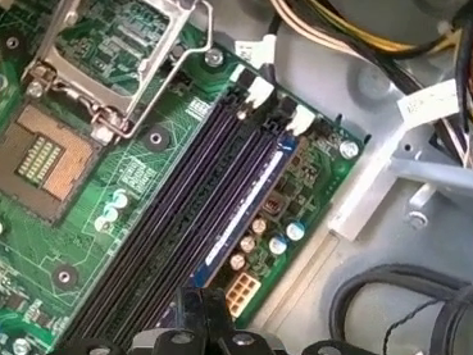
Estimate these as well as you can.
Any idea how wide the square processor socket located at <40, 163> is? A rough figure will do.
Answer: 40mm
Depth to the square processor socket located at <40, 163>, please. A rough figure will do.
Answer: 223mm
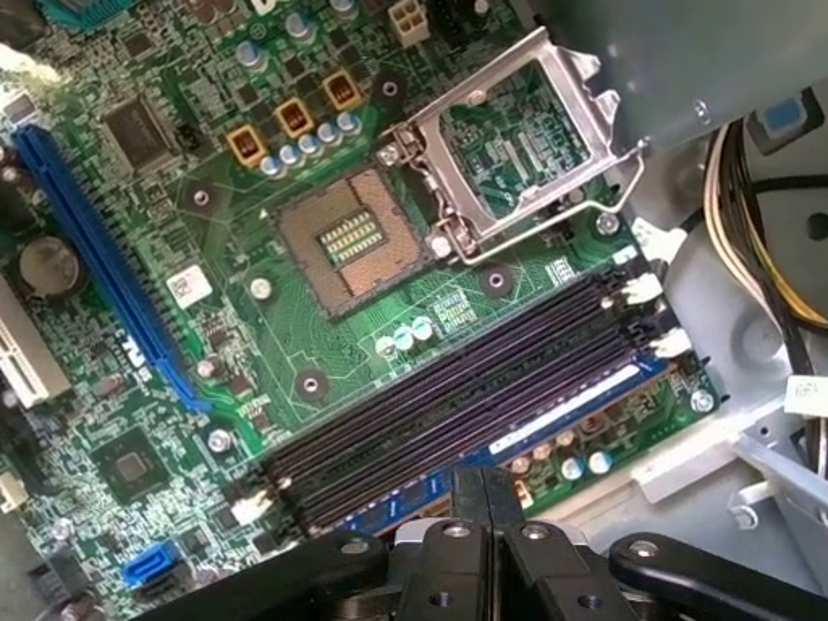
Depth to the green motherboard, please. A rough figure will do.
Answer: 216mm
